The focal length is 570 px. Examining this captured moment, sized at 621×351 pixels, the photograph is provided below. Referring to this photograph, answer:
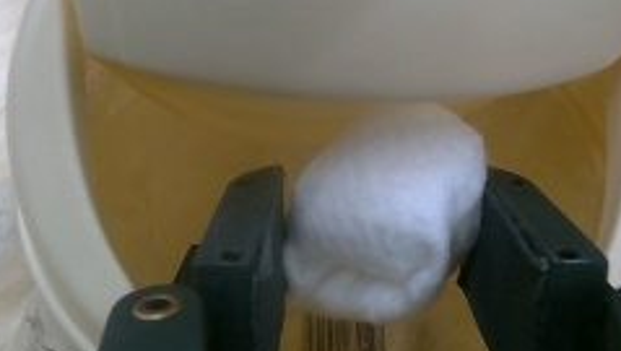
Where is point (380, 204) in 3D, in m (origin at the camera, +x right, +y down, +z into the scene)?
(0.011, 0.004, 0.088)

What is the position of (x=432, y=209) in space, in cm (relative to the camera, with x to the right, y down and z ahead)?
(1.9, 0.5, 8.8)

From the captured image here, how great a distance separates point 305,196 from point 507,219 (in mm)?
32

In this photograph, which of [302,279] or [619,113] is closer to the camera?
[302,279]

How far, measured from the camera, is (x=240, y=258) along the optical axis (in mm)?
75

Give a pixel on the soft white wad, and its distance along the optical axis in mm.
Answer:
(388, 217), 87 mm

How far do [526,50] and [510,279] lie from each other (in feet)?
0.113

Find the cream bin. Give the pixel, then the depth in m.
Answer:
(37,162), 0.088 m

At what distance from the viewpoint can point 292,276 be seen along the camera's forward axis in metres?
0.096

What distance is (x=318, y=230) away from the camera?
92 millimetres

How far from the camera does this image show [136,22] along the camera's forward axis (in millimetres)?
80

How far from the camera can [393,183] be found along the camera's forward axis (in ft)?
0.295

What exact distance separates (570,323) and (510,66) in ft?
0.125

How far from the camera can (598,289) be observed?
0.239ft

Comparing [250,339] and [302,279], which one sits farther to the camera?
[302,279]

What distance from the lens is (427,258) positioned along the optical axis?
8.8 centimetres

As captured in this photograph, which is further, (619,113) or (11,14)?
(11,14)

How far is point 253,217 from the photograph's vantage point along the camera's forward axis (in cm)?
8.6
